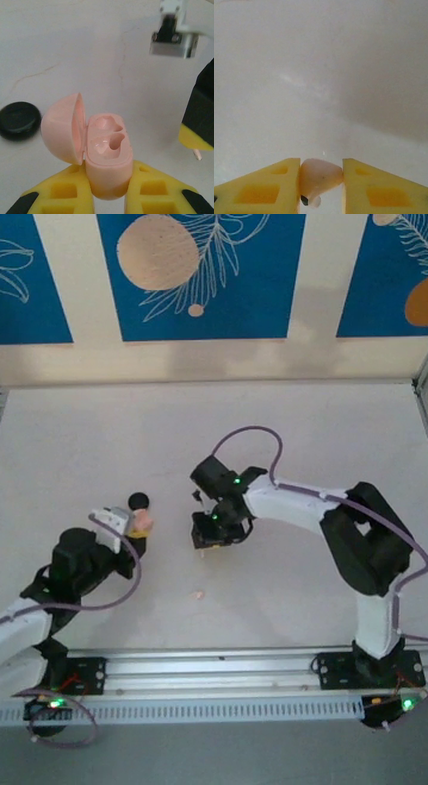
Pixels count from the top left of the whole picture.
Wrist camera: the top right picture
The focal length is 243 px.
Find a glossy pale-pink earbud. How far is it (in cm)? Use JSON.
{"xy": [320, 177], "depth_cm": 8.5}
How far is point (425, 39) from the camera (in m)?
0.085
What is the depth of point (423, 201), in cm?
6.1
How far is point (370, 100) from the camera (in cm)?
10.2
